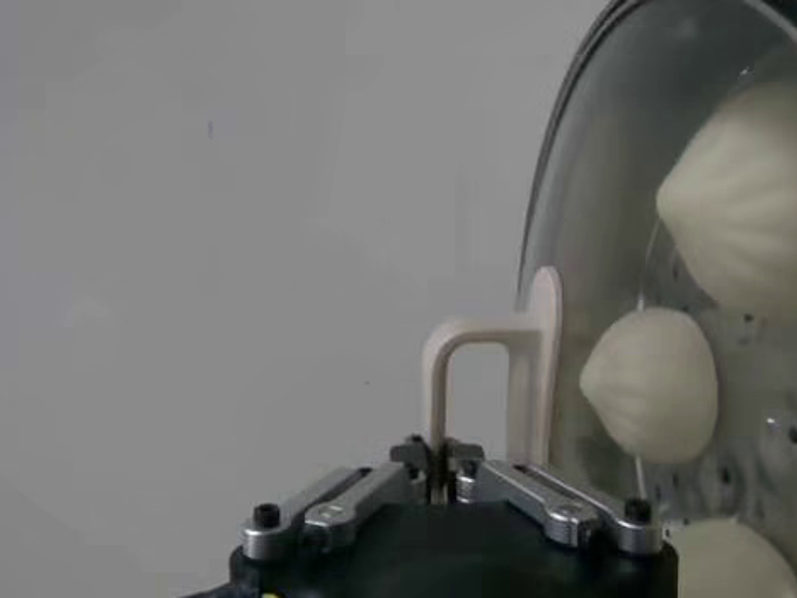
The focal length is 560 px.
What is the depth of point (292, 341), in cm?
52.0
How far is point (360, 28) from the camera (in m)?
0.468
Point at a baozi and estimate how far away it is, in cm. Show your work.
Position in the image: (647, 382)
Edge pixels: (617, 323), (699, 450)
Span in pixels = sqrt((699 - 617)^2 + (450 - 323)^2) = 151 px
True span: about 6.9 cm
Distance = focal length * true span / span in pixels = 560 * 6.9 / 151 = 25.6 cm
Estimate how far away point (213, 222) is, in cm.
49.8
